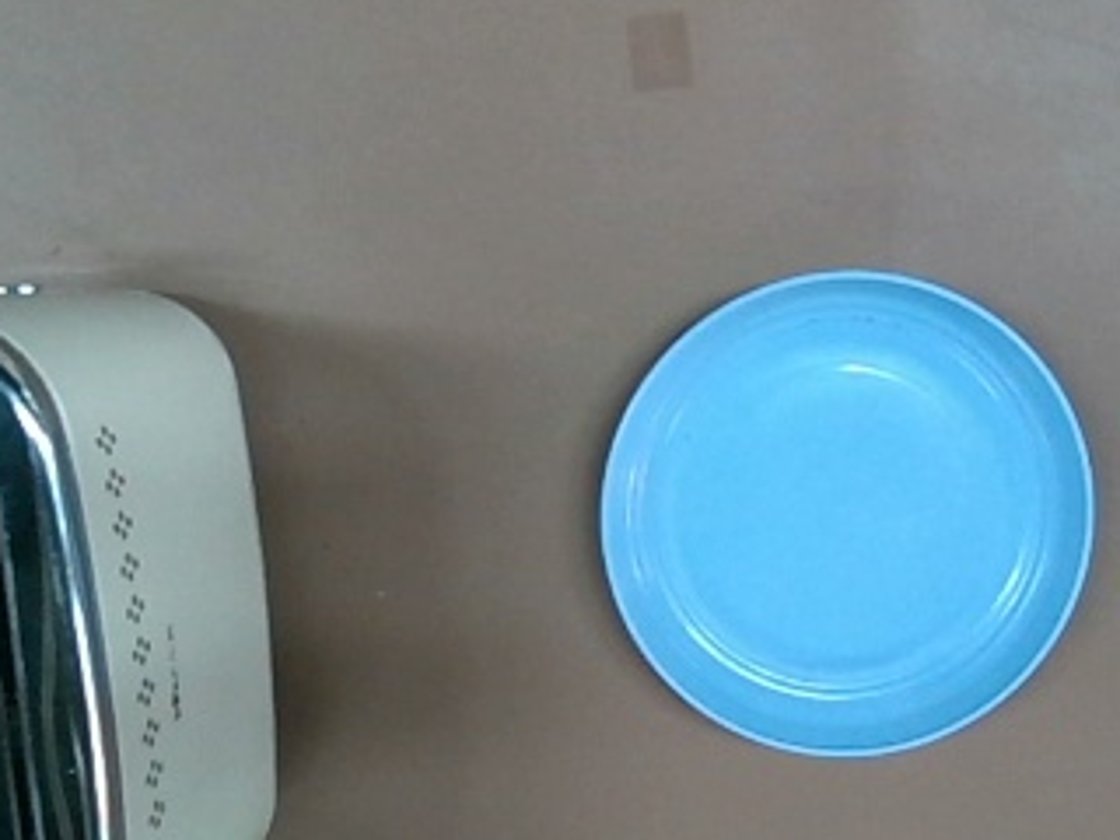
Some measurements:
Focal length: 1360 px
Is the blue plate at (x=848, y=505)'s width bigger than 14 centimetres? Answer yes or no.
Answer:
Yes.
how far away is the blue plate at (x=848, y=505) from the camera in this shot
(in centimetres) Say it as you would aloud.
Answer:
Fifty-six centimetres.
Tell me the distance from the camera to the toaster at (x=180, y=603). (in centimetres) Say it as you would aloud.
Answer:
Forty-five centimetres.
